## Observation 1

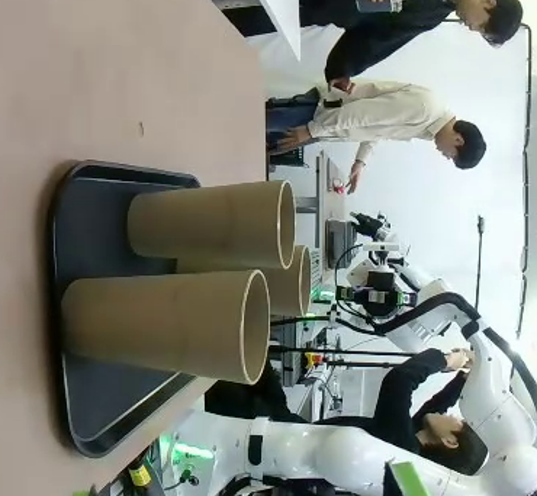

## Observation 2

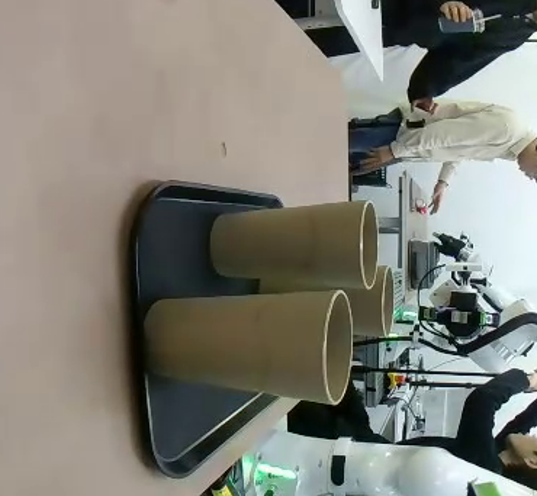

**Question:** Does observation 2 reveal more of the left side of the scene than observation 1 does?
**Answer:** Yes.

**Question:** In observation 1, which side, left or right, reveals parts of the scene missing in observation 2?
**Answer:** Right.

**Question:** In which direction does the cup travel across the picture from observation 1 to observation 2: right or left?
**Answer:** Right.

